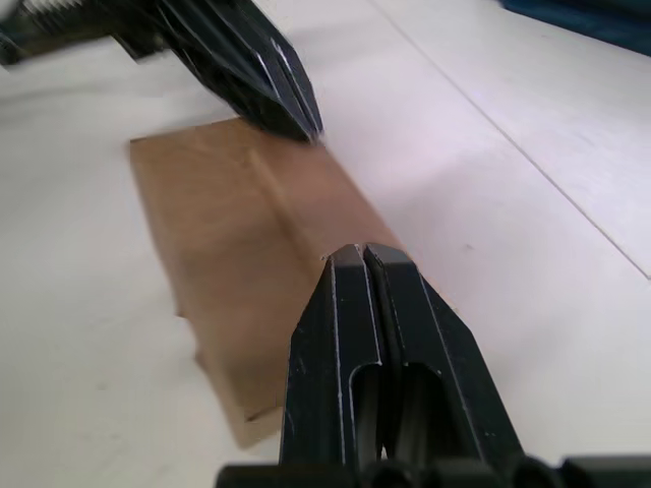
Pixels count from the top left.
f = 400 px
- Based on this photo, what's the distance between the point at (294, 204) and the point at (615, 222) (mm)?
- 202 millimetres
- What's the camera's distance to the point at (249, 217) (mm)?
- 123 millimetres
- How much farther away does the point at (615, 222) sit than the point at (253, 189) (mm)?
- 98 millimetres
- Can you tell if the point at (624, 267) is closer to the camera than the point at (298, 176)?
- nope
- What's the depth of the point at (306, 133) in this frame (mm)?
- 144 millimetres
